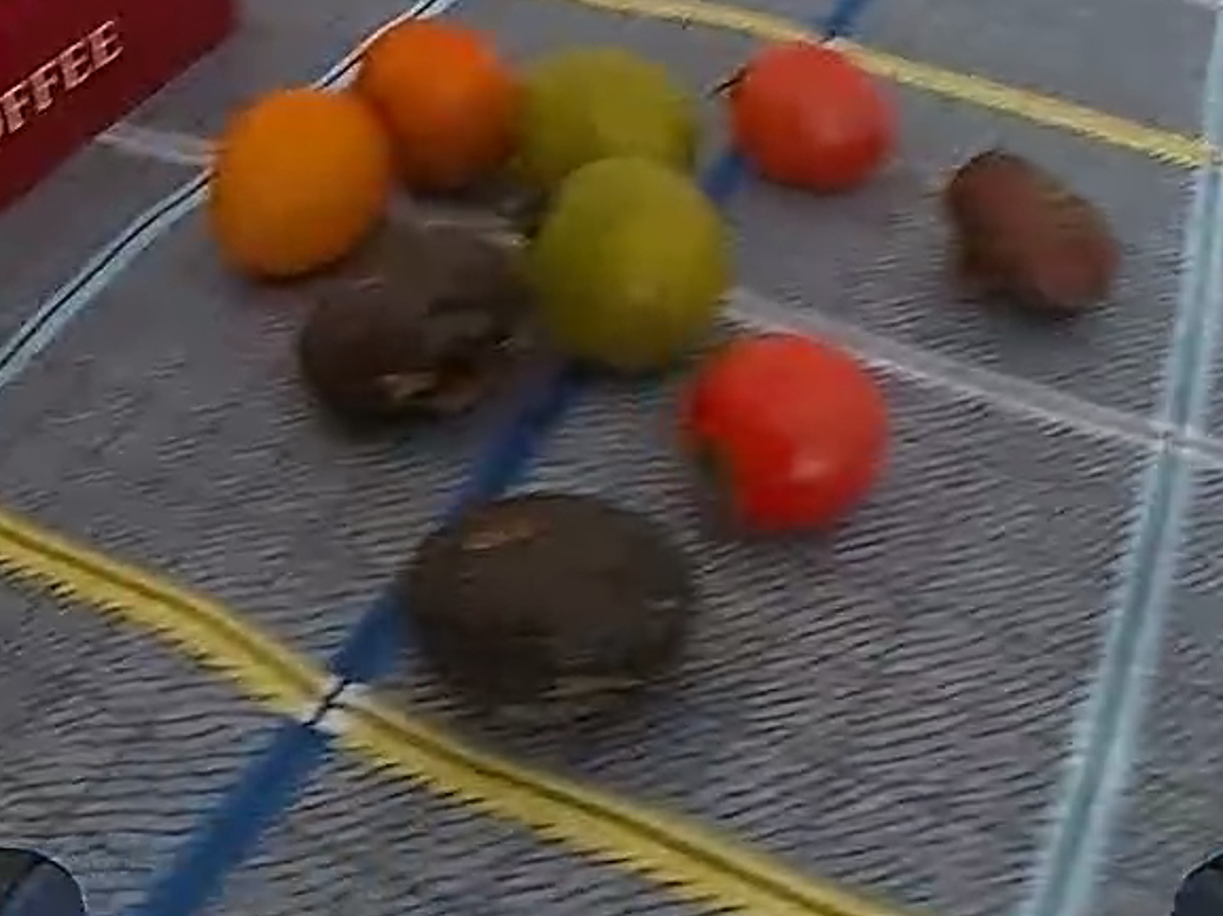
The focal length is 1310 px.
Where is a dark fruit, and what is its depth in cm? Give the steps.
Pixel: (543, 601)
Endpoints: (403, 606), (692, 606)
Size in pixels = 692 - 403 = 289 px
Physical size: about 3.9 cm
Distance from the camera = focal length * physical size / size in pixels = 1310 * 3.9 / 289 = 17.7 cm
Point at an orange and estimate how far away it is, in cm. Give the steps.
Pixel: (308, 170)
Endpoints: (210, 183), (391, 183)
Size in pixels = 391 - 210 = 181 px
Physical size: about 3.5 cm
Distance from the camera = focal length * physical size / size in pixels = 1310 * 3.5 / 181 = 25.3 cm
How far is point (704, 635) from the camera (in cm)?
19.1
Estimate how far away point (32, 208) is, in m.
0.268
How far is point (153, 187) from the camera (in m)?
0.273
